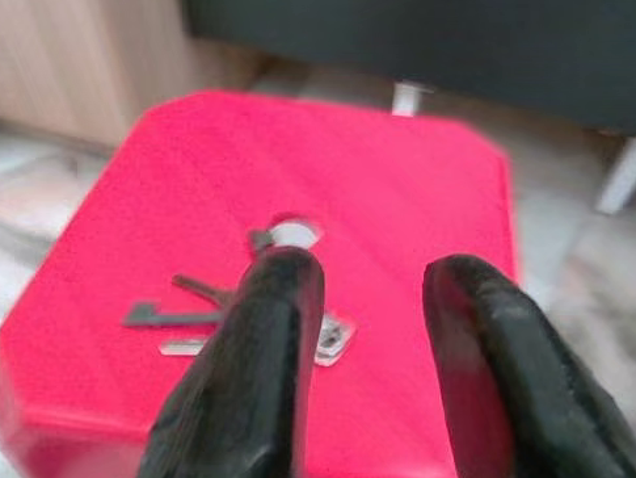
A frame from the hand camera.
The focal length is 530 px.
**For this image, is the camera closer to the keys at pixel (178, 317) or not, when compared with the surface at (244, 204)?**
Yes

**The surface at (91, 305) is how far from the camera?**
27.4 centimetres

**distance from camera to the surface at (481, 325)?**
6.9 centimetres

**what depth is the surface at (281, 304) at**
7.2 centimetres

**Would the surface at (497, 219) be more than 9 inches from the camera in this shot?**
Yes

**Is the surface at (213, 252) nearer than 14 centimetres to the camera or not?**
No

